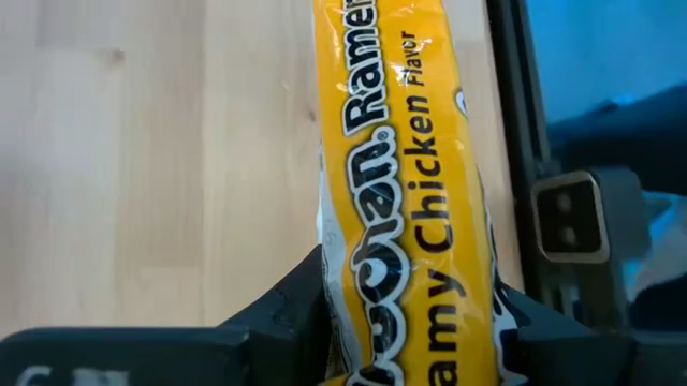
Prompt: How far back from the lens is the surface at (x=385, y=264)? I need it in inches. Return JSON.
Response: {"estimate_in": 2.4}

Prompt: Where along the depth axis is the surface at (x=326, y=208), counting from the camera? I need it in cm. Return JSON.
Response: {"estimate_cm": 7.4}

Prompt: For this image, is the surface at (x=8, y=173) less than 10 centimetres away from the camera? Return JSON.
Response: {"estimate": false}

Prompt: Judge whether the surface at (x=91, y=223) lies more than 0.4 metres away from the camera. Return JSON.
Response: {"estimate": false}

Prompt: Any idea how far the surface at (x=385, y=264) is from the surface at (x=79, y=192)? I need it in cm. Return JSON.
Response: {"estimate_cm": 20.6}

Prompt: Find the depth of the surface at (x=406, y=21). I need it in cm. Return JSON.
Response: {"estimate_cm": 7.9}

